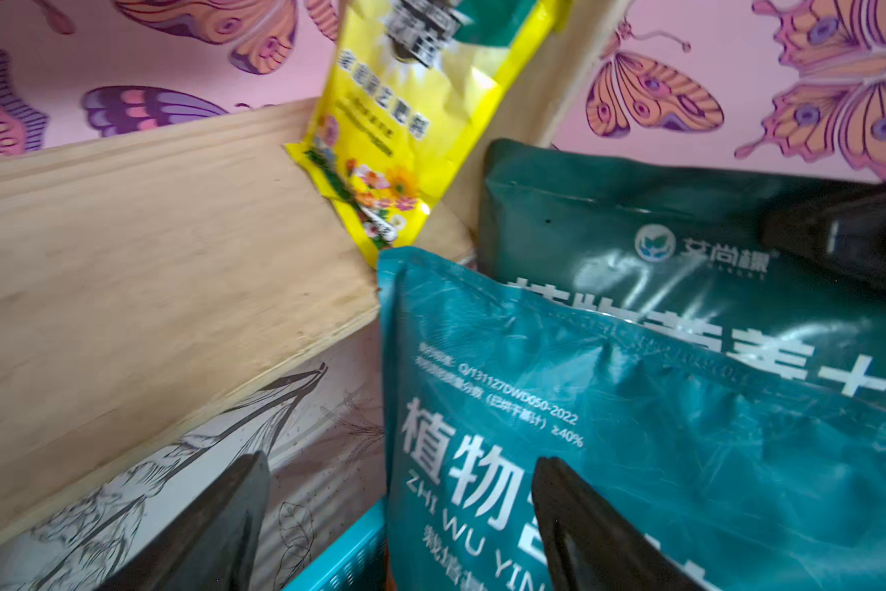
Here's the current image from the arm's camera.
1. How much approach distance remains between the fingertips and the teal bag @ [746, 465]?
0.012 m
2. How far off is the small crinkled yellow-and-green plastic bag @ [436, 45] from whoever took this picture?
0.162 m
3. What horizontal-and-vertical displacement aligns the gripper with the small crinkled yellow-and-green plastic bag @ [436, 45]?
right by 0.016 m / up by 0.109 m
